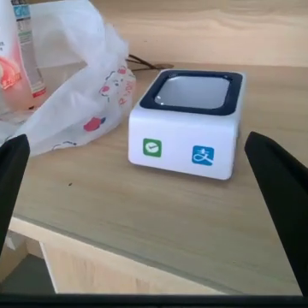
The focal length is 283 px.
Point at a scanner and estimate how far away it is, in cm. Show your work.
Location: (189, 124)
Endpoints: (131, 112), (239, 127)
Size in pixels = √((239 - 131)² + (127 - 112)²) = 109 px
True size ≈ 9.7 cm
Distance = focal length × true size / size in pixels = 283 × 9.7 / 109 = 25.2 cm
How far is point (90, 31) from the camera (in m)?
0.459
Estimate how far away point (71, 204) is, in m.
0.258
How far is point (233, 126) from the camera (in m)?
0.236
